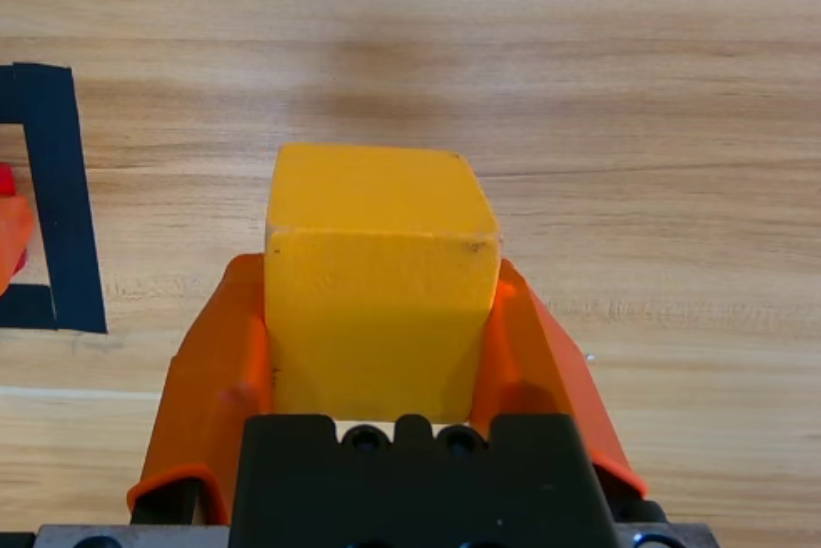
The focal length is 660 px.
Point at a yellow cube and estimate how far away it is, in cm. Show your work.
Position in the image: (381, 239)
Edges: (265, 278), (495, 289)
Span in the image = √((495 - 265)² + (289 - 278)²) = 230 px
True span ≈ 4.0 cm
Distance = focal length · true span / span in the image = 660 · 4.0 / 230 = 11.5 cm
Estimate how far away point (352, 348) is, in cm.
12.0
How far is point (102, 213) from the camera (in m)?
0.235
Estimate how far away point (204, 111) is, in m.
0.219
